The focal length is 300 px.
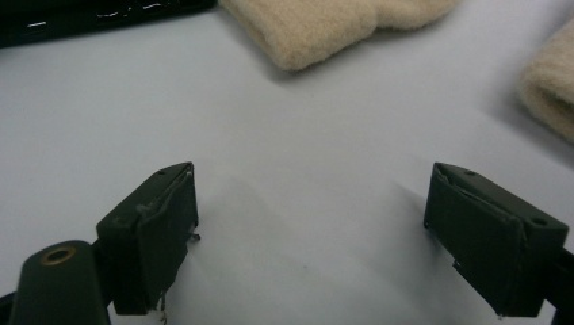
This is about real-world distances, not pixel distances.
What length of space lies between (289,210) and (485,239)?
6.0cm

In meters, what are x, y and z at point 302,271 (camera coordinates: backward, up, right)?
(-0.096, -0.036, 0.005)

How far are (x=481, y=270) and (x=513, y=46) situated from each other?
0.139 metres

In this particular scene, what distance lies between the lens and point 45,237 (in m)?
0.102

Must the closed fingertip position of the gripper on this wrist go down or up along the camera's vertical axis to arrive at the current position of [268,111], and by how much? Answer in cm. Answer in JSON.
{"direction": "up", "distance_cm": 2.8}

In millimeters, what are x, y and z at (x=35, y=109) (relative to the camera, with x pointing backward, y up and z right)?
(-129, 23, -110)

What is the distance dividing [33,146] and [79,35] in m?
0.067

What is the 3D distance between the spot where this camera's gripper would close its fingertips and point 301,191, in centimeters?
0.6

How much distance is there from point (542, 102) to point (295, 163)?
0.102 metres

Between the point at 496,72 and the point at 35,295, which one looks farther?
the point at 496,72

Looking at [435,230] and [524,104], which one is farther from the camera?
[524,104]

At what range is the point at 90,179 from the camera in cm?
11.2

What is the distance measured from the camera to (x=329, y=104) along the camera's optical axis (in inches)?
5.10

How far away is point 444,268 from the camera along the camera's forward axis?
97mm

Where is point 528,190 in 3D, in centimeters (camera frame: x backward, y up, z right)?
(-11.1, -1.1, 9.2)

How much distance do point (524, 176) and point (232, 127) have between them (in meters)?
0.118

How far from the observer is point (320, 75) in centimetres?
13.8

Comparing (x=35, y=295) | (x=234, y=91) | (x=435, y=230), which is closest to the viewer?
(x=35, y=295)

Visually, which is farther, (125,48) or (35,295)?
(125,48)

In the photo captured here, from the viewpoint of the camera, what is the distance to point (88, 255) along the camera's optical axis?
0.057 metres

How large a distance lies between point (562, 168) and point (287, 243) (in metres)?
0.113

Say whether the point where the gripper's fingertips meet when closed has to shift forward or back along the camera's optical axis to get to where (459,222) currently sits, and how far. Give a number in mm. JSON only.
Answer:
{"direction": "back", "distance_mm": 40}

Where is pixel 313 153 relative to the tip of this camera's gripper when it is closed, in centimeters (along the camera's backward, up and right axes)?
(-0.5, 1.0, 0.2)

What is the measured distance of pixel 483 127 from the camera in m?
0.125

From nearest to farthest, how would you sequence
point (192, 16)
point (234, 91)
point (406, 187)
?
point (406, 187), point (234, 91), point (192, 16)

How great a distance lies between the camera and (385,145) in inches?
4.72

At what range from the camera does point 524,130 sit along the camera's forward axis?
12.5 centimetres
